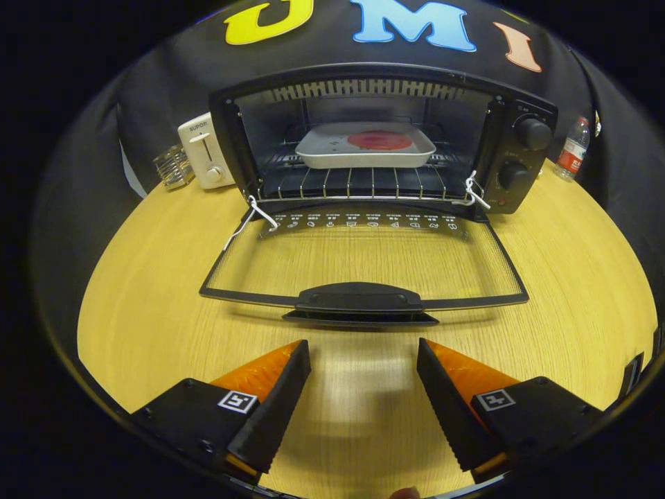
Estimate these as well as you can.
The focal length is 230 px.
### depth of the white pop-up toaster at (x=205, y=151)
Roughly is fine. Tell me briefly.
Around 282 millimetres.

